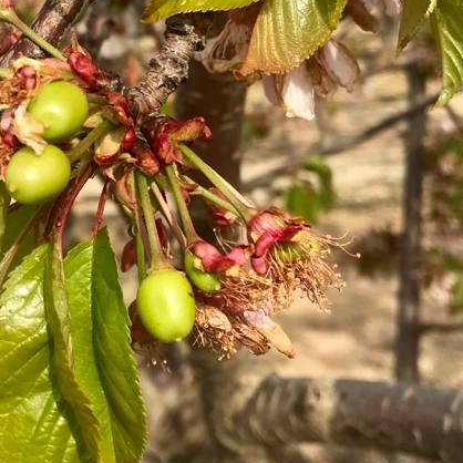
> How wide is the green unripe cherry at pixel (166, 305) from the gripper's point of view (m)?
0.009 m
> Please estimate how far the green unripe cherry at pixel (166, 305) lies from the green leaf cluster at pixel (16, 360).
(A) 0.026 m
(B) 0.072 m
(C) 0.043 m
(A)
